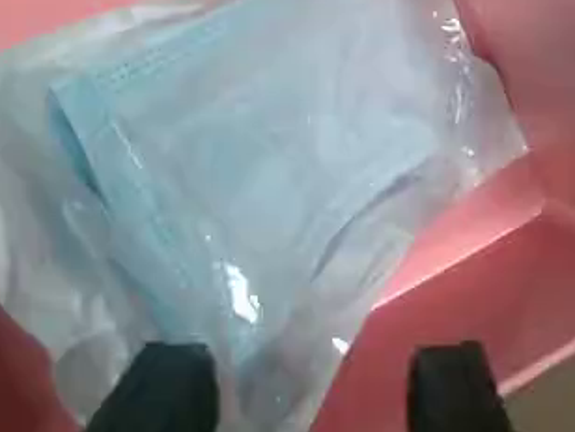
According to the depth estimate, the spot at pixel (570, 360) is 37.1 cm from the camera.
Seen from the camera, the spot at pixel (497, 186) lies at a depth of 34.3 cm.
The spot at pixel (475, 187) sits 33.8 cm from the camera.
